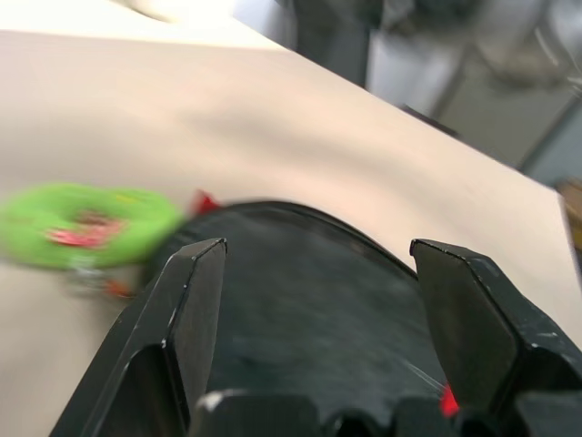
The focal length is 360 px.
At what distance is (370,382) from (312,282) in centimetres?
6.1

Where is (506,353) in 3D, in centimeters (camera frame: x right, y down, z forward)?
(3.8, 2.4, 6.3)

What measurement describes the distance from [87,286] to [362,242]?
17.4 centimetres

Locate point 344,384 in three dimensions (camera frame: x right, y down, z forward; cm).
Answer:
(2.4, 7.5, 16.3)

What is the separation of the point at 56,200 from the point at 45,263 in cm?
3.3

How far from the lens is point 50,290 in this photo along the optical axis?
0.159 meters

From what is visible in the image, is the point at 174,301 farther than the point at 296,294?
No

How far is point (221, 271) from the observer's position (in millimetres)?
100

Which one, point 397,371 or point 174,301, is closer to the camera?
point 174,301

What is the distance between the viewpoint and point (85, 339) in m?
0.146

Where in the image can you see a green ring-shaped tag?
(86, 224)

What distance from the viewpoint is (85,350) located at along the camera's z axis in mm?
142

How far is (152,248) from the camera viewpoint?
0.600 ft

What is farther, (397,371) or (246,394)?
(397,371)

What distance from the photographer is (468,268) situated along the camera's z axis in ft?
0.251

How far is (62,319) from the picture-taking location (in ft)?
0.493

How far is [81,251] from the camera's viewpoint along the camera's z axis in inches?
6.51

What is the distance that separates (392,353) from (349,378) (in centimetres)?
3.2
